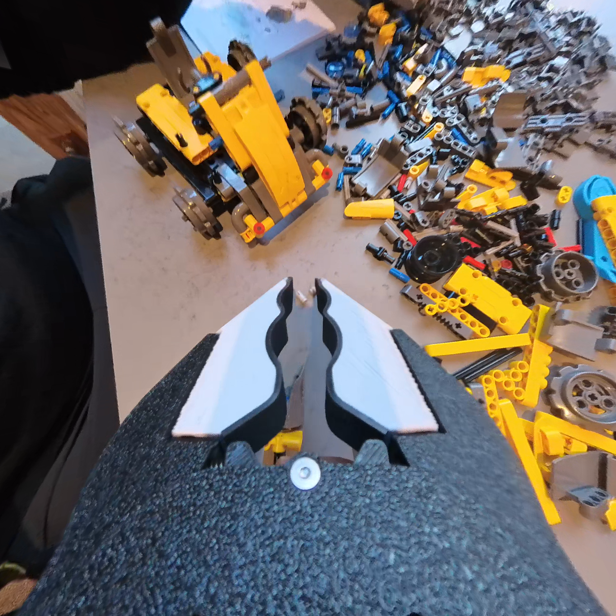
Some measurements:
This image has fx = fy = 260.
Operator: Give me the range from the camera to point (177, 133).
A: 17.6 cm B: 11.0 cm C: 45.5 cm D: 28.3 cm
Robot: A: 17.6 cm
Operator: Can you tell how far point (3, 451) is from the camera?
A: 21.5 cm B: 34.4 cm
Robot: A: 21.5 cm
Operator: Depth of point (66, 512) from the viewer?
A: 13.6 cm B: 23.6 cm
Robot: B: 23.6 cm
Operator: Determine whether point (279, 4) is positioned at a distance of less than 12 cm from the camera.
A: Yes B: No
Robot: B: No
